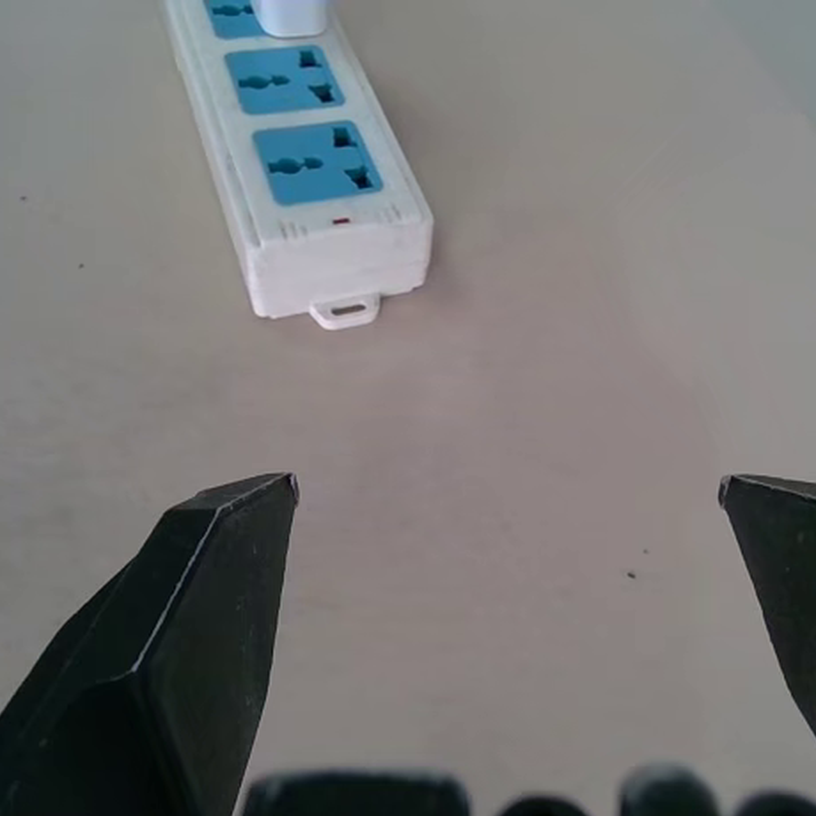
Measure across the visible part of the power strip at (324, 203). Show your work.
Physical size ~ 10.5 cm
Edge pixels: (274, 39), (361, 322)
Apparent size = sqrt((361 - 274)**2 + (322 - 39)**2) = 296 px
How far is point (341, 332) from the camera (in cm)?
22.8
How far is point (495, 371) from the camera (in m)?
0.232
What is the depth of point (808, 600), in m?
0.081
